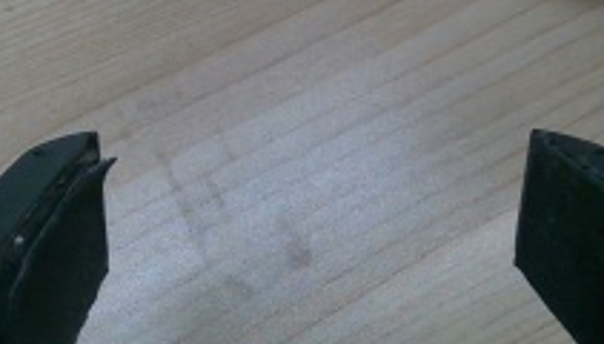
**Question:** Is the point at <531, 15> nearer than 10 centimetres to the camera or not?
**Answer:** Nope

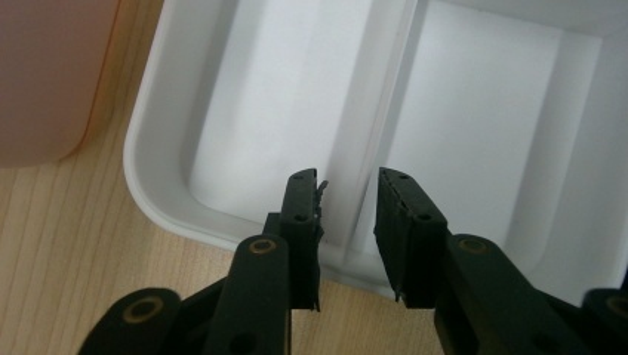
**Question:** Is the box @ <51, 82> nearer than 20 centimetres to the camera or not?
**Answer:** Yep

